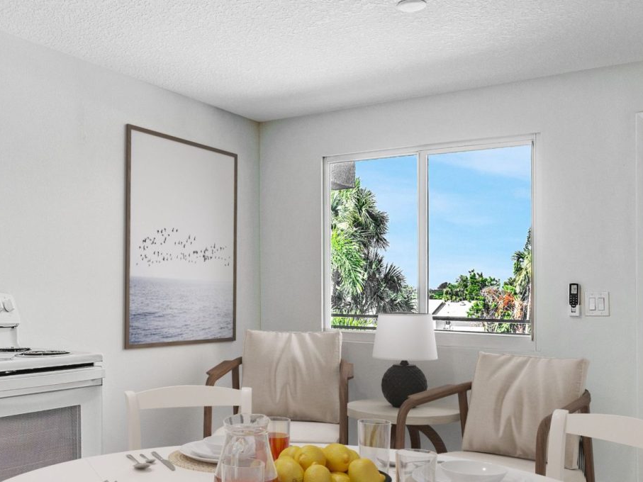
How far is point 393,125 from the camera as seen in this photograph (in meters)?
4.53

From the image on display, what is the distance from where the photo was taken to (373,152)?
4.62m

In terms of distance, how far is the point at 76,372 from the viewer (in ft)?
9.26

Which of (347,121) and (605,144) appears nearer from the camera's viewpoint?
(605,144)

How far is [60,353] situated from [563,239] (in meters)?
2.46

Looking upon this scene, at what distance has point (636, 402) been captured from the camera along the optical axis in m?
3.77

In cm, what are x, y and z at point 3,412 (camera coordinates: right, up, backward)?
(-105, -57, -256)

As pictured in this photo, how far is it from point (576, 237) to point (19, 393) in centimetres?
269

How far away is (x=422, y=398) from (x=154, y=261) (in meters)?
1.54

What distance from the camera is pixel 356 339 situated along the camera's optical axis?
460 centimetres

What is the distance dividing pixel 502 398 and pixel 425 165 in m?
1.47

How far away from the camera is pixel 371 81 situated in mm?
4091

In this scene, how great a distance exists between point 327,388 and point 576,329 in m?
1.24

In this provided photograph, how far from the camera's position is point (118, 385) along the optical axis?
386 cm

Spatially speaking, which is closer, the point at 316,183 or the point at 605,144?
the point at 605,144

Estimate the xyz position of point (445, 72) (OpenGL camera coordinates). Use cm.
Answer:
(60, 83, -395)

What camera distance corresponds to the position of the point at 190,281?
14.2ft

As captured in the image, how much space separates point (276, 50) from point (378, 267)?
1.56 m

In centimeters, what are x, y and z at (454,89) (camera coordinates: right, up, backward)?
(70, 81, -428)

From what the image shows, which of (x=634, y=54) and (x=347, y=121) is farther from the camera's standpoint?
(x=347, y=121)

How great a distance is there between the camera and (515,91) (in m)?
4.15
